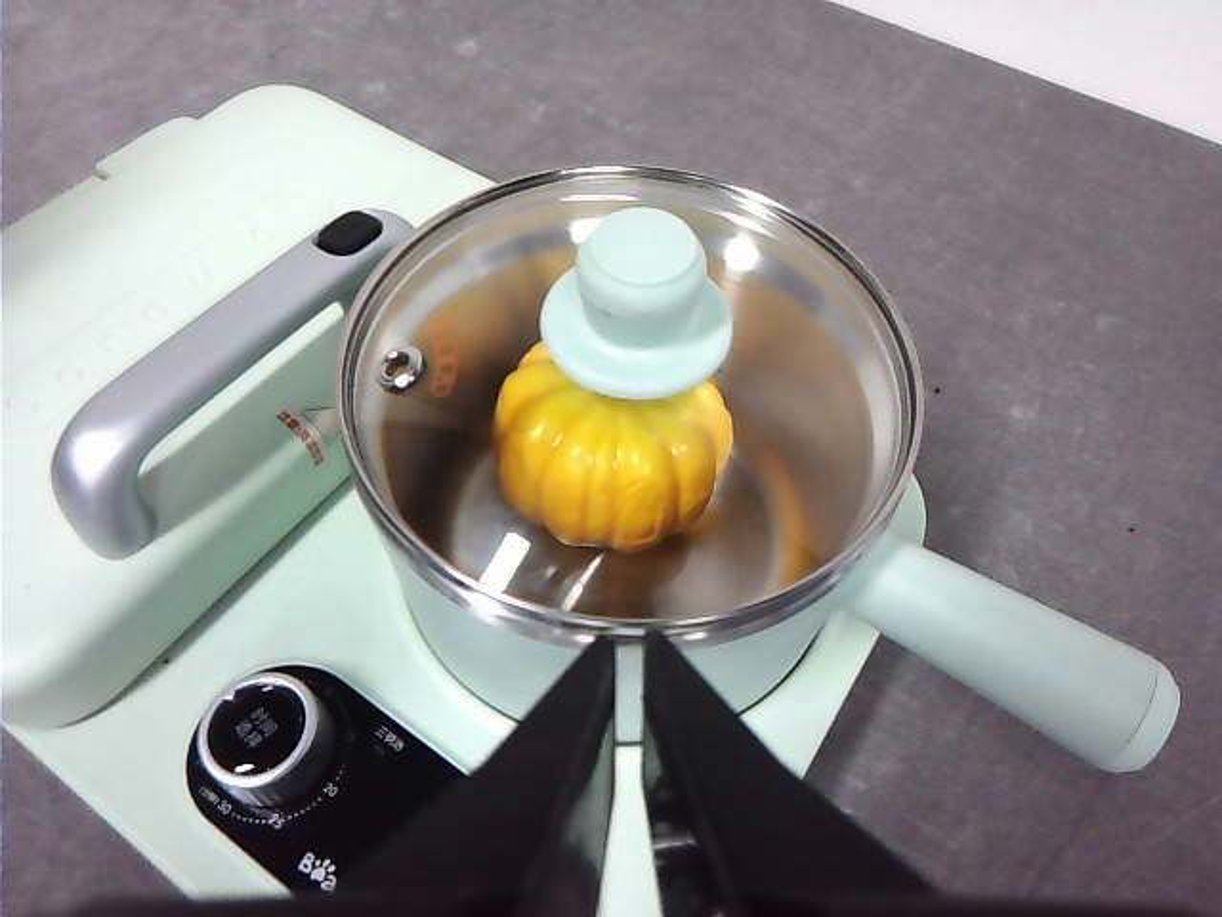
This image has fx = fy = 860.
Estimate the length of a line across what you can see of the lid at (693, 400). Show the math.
Physical size ~ 15.2 cm
Opposite edges: (340, 400), (919, 400)
Size in pixels = 919 - 340 = 579 px
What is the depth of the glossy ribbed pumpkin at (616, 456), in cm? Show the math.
Physical size ~ 7.5 cm
Opposite edges: (495, 430), (717, 478)
Size in pixels = sqrt((717 - 495)**2 + (478 - 430)**2) = 227 px
Depth = focal length * physical size / size in pixels = 860 * 7.5 / 227 = 28.4 cm
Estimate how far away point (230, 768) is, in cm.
23.7
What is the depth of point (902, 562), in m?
0.233
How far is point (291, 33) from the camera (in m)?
0.563
